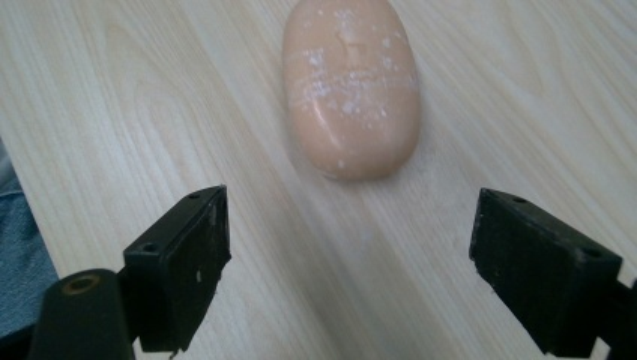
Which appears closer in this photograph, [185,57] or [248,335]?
[248,335]

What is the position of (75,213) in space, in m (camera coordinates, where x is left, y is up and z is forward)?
(0.112, -0.016, 0.151)

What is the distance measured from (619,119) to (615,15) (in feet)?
0.19

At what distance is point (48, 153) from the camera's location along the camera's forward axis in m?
0.16

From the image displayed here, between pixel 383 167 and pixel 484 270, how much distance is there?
58 mm

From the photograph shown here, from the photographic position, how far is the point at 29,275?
0.643ft

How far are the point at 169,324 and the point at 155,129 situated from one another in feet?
0.38

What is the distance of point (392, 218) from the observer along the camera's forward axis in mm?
150

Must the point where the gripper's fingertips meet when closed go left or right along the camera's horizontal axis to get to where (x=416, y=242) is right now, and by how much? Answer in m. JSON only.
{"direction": "right", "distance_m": 0.036}

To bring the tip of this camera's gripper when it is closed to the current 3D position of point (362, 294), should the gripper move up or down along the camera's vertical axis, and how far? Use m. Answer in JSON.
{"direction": "down", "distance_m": 0.044}

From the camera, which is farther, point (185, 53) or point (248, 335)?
point (185, 53)

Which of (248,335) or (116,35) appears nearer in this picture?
(248,335)

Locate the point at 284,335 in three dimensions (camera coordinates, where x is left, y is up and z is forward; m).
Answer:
(0.014, -0.067, 0.141)

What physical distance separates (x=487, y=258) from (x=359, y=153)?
2.40 inches

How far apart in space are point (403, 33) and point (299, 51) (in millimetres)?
48

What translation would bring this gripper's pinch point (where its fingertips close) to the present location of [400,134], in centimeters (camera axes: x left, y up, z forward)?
(-2.5, 2.5, 2.0)

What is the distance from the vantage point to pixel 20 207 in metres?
0.20

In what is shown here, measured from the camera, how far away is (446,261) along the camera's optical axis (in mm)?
146

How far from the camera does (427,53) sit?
0.17 metres

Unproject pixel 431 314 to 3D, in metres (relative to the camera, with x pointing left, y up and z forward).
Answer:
(-0.050, -0.059, 0.142)

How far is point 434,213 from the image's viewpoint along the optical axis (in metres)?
0.15

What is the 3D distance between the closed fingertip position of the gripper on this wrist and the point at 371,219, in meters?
0.04

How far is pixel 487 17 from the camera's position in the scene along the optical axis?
0.17 meters

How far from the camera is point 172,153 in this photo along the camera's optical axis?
0.16 m
